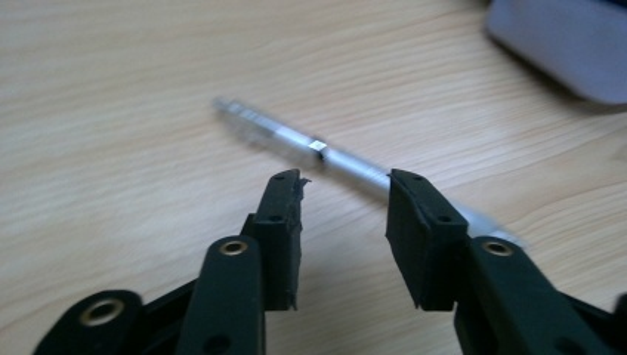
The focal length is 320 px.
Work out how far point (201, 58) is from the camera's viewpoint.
about 18.2 cm
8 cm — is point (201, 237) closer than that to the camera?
no
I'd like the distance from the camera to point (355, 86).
about 17.4 cm
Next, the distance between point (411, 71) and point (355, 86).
about 3.5 cm
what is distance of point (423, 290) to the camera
about 7.5 cm
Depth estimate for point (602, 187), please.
about 14.4 cm
